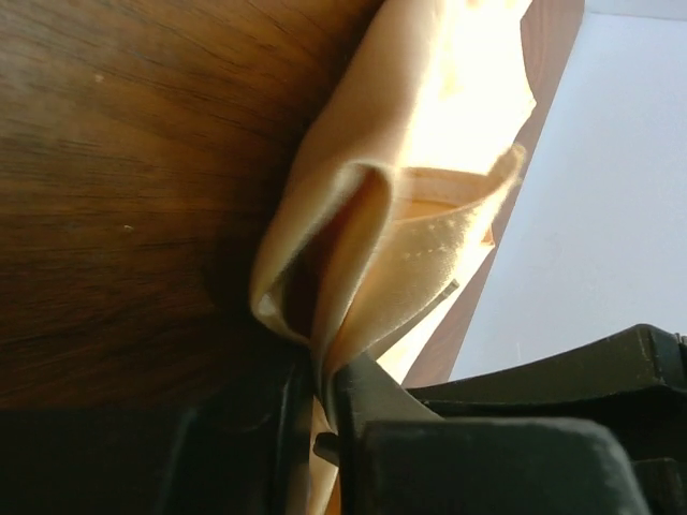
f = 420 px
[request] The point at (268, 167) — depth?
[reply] 10.4 centimeters
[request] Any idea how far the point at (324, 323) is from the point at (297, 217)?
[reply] 2.7 centimeters
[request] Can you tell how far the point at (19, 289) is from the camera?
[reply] 6.3 centimeters
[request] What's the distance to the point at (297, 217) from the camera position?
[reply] 9.7 centimeters
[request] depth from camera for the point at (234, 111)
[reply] 8.8 centimeters
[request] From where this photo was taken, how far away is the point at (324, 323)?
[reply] 10.4 centimeters
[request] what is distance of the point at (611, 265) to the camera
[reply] 62.3 centimeters
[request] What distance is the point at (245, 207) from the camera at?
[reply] 10.2 centimeters
